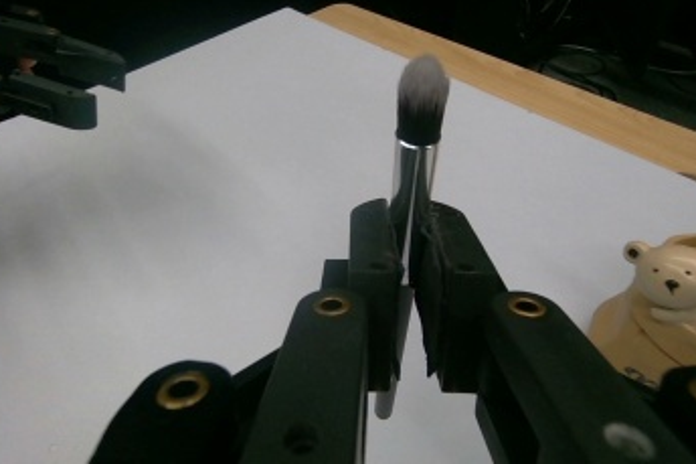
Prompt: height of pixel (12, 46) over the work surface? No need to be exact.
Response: ~138 millimeters

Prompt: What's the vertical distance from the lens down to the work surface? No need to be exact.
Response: ~246 millimeters

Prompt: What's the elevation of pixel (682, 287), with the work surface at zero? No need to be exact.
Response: ~98 millimeters

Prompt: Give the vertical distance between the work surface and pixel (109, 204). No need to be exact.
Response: ~0 millimeters

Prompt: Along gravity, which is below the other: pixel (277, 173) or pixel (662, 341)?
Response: Pixel (277, 173)

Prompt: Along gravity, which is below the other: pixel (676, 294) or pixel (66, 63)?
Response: Pixel (676, 294)

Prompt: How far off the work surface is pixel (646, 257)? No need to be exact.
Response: ~97 millimeters

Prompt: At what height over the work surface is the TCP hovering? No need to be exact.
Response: ~158 millimeters

